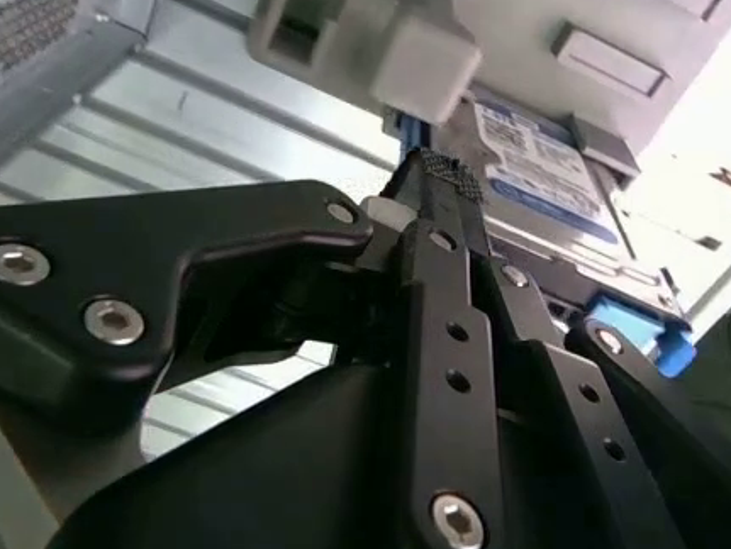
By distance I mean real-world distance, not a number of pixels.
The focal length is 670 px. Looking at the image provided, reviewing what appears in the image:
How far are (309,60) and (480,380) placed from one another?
0.248 meters

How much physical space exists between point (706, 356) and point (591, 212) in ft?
4.641

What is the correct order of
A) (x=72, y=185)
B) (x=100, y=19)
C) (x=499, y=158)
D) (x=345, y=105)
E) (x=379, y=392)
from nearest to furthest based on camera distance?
(x=379, y=392) → (x=499, y=158) → (x=100, y=19) → (x=345, y=105) → (x=72, y=185)

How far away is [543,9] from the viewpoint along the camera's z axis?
316mm

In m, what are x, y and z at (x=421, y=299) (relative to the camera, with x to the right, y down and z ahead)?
(0.008, 0.004, 0.101)

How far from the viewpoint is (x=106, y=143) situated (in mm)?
388

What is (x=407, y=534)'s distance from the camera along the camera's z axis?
6.4cm

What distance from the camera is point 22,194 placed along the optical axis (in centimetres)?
41.3

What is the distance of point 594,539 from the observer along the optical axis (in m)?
0.077

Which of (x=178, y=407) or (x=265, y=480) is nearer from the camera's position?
(x=265, y=480)

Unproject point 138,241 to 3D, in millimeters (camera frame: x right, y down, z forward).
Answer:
(-29, -4, 87)

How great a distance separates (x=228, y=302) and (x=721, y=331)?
1.571 m

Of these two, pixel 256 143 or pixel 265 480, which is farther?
pixel 256 143

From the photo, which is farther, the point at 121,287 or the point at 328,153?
the point at 328,153

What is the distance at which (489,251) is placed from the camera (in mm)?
138

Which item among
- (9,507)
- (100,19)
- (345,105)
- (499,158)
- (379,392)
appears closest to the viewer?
(9,507)

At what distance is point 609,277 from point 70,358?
0.668ft

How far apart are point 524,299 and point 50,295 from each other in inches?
3.19

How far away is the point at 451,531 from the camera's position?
66mm

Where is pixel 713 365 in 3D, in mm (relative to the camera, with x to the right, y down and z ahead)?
(789, 206, 1505)

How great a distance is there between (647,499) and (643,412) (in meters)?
0.031

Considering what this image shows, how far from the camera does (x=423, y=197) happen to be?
149 millimetres

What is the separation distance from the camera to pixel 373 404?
0.292ft
